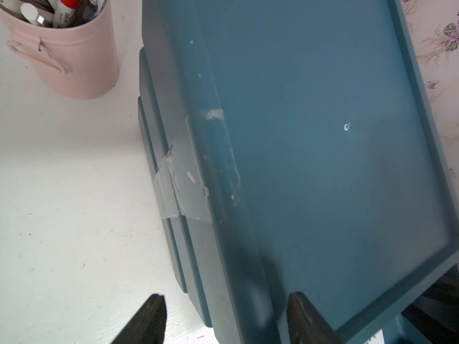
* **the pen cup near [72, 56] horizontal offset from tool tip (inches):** 5.7 to the left
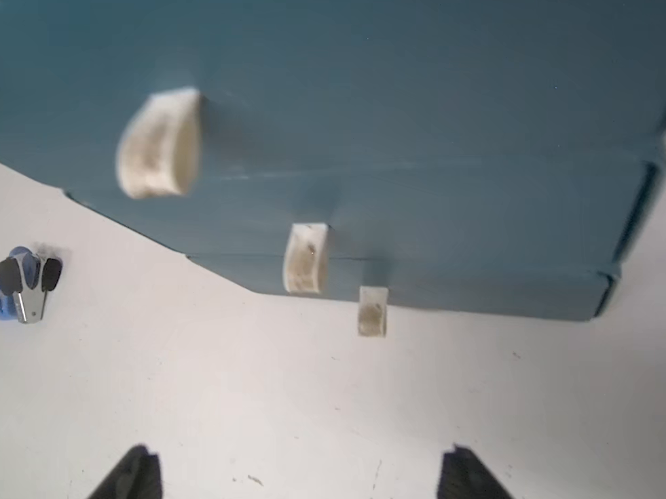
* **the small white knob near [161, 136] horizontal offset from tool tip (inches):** 1.0 to the left
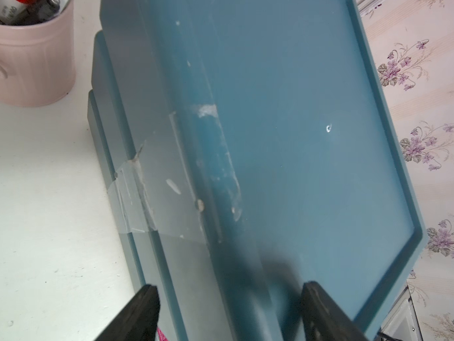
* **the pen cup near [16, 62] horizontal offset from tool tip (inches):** 6.4 to the left
